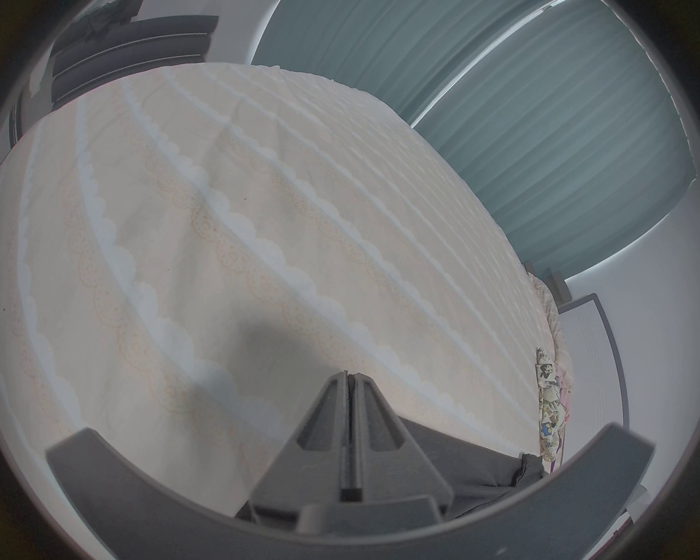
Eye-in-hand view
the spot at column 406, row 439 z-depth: 48 mm.
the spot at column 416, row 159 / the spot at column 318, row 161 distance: 394 mm.
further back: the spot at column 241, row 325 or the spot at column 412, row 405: The spot at column 412, row 405.
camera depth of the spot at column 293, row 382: 99 mm.
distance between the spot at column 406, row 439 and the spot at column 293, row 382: 72 mm.
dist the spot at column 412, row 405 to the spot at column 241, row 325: 142 mm.
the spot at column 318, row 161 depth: 202 mm.
